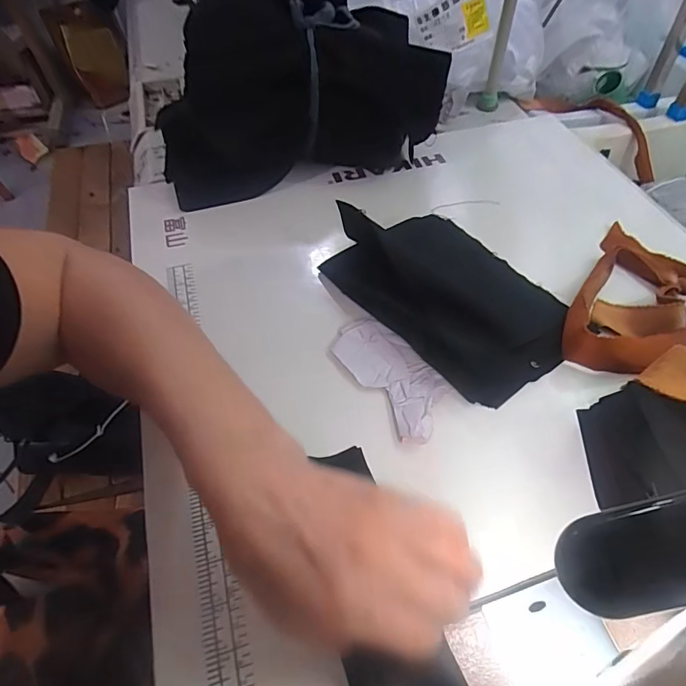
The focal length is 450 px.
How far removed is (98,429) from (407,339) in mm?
409

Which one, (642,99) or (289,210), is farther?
(642,99)

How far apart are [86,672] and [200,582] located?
0.318ft

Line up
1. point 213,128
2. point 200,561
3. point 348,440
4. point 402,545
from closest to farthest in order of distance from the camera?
1. point 402,545
2. point 200,561
3. point 348,440
4. point 213,128

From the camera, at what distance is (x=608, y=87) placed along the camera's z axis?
762 mm

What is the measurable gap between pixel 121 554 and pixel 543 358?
0.400 metres

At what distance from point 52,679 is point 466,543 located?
25.0 centimetres

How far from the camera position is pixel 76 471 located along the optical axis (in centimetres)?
57.8

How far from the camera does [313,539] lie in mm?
193

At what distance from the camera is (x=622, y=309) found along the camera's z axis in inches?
15.03

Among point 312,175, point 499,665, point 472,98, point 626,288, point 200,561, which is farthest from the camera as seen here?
point 472,98

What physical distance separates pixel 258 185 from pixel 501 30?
37.2 cm

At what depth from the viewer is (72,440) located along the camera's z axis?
56.5cm

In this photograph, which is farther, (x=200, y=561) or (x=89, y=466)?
(x=89, y=466)

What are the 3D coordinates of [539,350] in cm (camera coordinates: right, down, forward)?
(16.1, 0.7, 35.2)

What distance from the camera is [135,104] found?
0.726 meters

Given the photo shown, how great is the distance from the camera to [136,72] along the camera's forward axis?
2.346 ft

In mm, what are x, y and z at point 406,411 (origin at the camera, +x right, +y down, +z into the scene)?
(49, 52, 328)

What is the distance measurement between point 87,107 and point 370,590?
252.9 centimetres

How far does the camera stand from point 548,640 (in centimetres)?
23.8

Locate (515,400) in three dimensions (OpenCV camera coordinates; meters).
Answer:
(0.138, 0.046, 0.340)

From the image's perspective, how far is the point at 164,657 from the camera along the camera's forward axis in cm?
25.4
